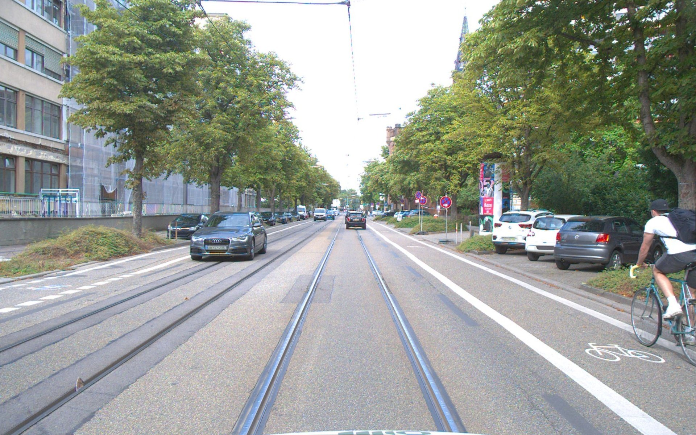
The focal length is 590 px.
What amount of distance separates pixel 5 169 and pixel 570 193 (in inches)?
1604

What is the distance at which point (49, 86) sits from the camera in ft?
139

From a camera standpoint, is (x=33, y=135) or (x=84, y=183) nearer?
(x=33, y=135)

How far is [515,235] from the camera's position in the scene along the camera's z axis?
2149cm

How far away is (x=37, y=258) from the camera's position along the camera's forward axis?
680 inches

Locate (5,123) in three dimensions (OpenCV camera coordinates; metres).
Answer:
(-24.99, -6.21, 42.02)

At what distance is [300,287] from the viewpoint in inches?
461

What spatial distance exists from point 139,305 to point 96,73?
14214mm

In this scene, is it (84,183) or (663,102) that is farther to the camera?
(84,183)

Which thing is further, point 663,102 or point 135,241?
point 135,241

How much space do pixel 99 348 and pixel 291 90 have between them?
3158 cm

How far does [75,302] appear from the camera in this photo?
9814 mm

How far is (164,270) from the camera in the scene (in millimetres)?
15085

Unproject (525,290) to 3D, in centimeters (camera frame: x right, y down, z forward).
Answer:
(351, 150, 1195)

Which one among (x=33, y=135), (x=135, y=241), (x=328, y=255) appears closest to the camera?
(x=328, y=255)

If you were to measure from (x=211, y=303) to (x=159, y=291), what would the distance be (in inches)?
73.6

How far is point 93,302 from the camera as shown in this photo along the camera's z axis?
976 centimetres

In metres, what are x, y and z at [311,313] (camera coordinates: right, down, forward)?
(-0.62, 1.41, 8.68)

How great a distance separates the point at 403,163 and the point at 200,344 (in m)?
64.4

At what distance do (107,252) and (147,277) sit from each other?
629cm

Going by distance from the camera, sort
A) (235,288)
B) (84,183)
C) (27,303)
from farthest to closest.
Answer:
(84,183) → (235,288) → (27,303)

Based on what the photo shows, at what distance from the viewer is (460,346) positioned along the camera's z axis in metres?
6.82

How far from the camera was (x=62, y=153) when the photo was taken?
44481 mm
